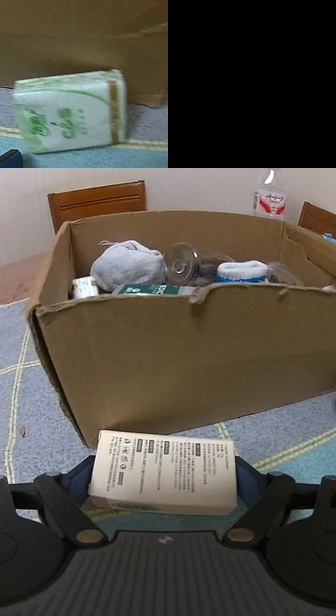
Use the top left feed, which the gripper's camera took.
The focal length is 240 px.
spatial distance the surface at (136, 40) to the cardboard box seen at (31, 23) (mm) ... 55
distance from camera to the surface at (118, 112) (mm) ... 136
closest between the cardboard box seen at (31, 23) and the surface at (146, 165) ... cardboard box seen at (31, 23)
